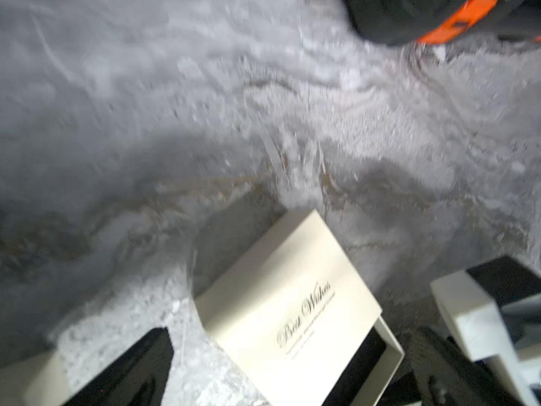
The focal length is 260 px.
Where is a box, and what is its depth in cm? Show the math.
Location: (289, 311)
Edges: (254, 384), (365, 285)
Span in the image = √((365 − 254)² + (384 − 285)²) = 149 px
Actual span ≈ 7.9 cm
Depth = focal length × actual span / span in the image = 260 × 7.9 / 149 = 13.8 cm
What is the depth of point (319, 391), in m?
0.140
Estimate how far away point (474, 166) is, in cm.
28.0
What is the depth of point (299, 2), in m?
0.190
